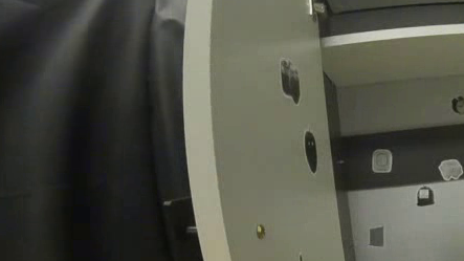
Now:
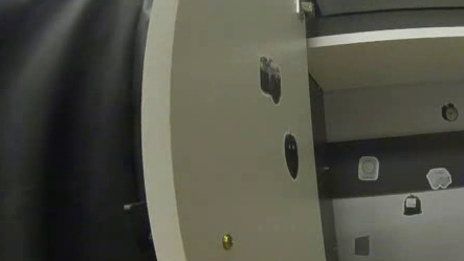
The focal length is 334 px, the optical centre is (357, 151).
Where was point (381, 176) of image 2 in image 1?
[394, 168]
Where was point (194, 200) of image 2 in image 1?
[233, 197]
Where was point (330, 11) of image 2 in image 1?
[340, 9]
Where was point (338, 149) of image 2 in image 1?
[352, 143]
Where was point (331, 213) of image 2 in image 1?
[347, 205]
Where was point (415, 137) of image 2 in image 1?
[426, 130]
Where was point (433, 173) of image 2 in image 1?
[444, 165]
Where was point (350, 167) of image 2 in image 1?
[364, 160]
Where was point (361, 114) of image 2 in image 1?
[375, 110]
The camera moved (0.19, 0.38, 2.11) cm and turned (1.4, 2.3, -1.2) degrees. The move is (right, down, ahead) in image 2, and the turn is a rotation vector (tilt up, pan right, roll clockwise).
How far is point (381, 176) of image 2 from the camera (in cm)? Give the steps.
Same point in image 1: (394, 168)
Lens distortion: small
With the camera's turn undone = (394, 168) rotated by (-1.4, -2.3, 1.2) degrees = (380, 177)
Shift in x = 380 - 381 = -1 px, too small to triangulate
Estimated depth: about 59.8 cm
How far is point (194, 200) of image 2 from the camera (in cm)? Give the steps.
Same point in image 1: (233, 197)
Lens distortion: too large to triangulate
Estimated depth: about 12.2 cm
